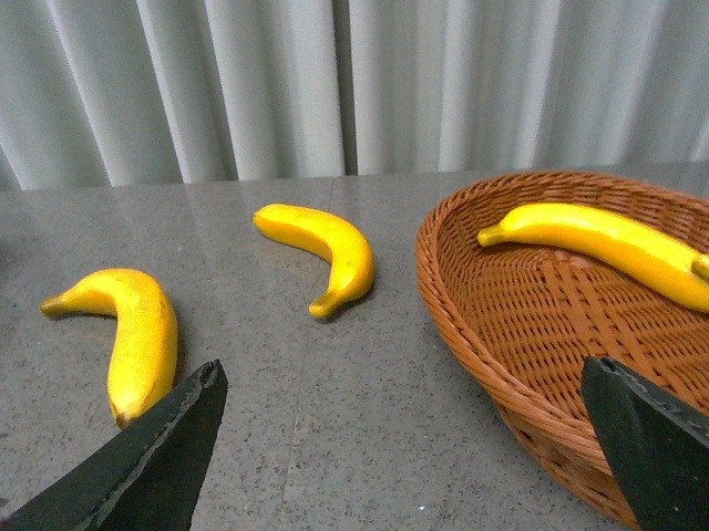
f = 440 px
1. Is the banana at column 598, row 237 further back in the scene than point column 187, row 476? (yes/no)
Yes.
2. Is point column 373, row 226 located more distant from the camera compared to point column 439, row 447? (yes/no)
Yes.
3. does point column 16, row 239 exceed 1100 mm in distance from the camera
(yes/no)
No.
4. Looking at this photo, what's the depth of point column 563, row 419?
Estimated at 182 mm.
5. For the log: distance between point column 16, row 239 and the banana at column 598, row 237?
Just about 616 mm.
